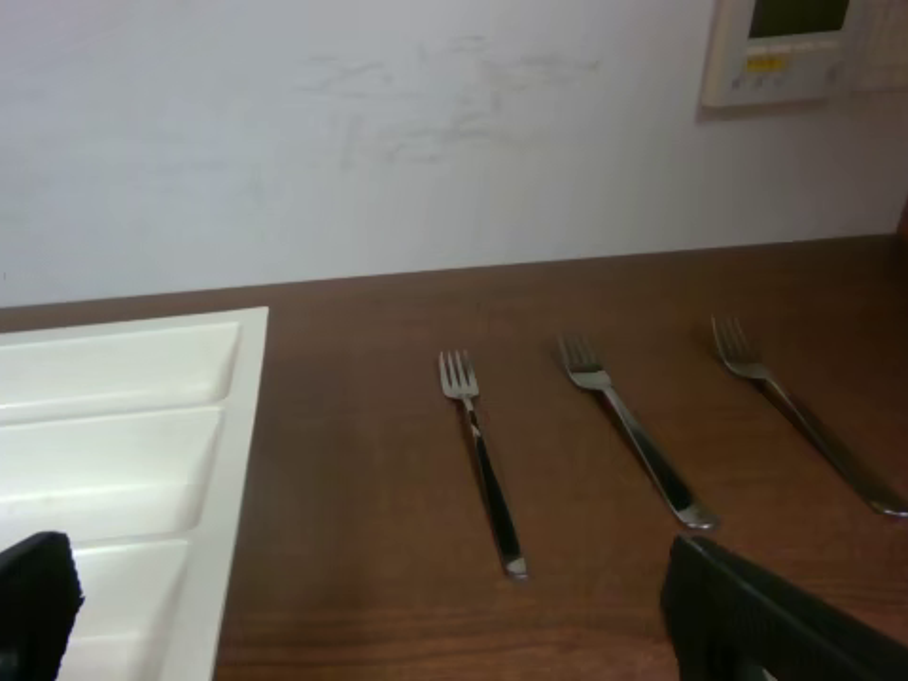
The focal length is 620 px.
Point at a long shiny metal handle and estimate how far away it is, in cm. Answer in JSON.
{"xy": [857, 473], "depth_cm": 33.8}
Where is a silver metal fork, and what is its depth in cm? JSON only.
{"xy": [736, 350], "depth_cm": 45.3}
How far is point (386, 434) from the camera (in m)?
0.40
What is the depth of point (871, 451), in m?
0.35
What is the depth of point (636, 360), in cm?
45.5
